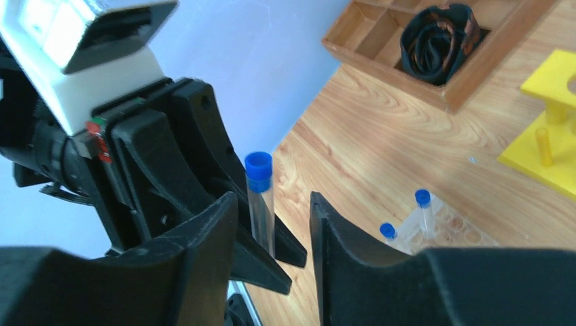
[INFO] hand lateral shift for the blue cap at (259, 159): Left 0.7 cm
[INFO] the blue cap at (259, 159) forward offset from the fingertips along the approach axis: 1.3 cm
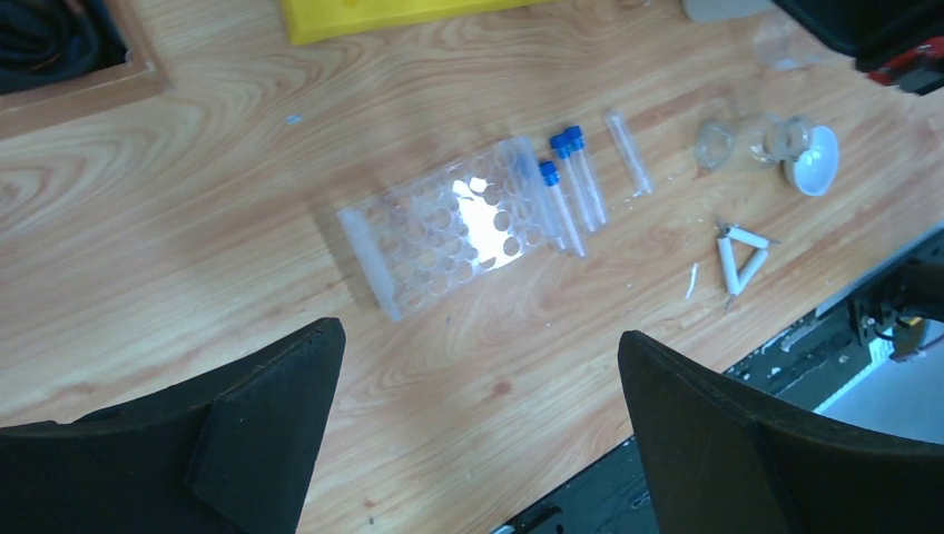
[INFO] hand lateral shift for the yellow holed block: Left 9.9 cm
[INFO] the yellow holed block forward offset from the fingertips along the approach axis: 20.8 cm
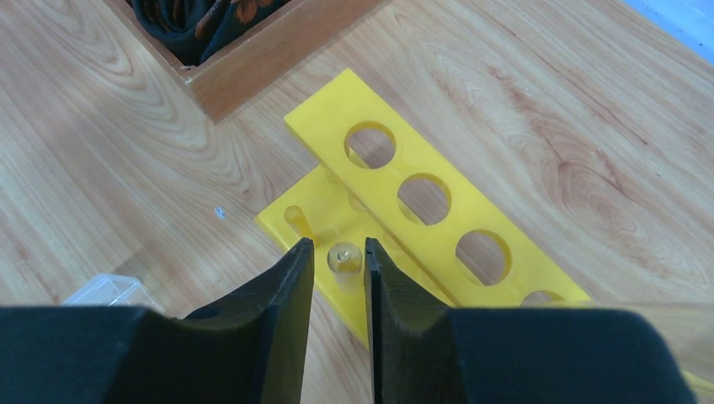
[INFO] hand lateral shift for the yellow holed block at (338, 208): Left 0.4 cm
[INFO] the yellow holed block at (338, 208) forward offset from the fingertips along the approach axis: 5.8 cm
